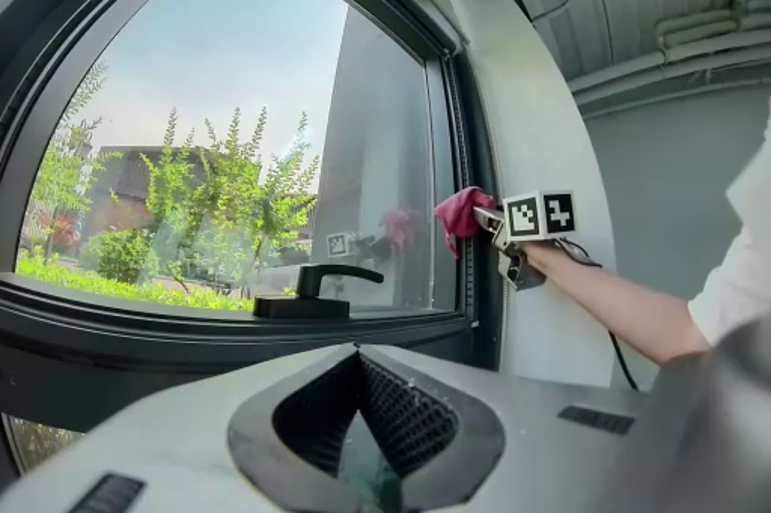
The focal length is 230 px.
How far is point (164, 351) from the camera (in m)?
0.12
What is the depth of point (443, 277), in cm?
46.5
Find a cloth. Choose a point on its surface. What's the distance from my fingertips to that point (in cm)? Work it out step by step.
Where the fingertips would meet: at (368, 334), depth ≈ 11.0 cm
Cloth: at (460, 211), depth ≈ 43.0 cm
Ahead = object depth − fingertip depth = 43.0 − 11.0 = 32.0 cm
Right of the fingertips ≈ 20.7 cm
Down from the fingertips ≈ -9.2 cm
Total distance = √(ahead² + right² + down²) = √(32.0² + 20.7² + (-9.2)²) = 39.2 cm
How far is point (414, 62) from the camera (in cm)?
64.1
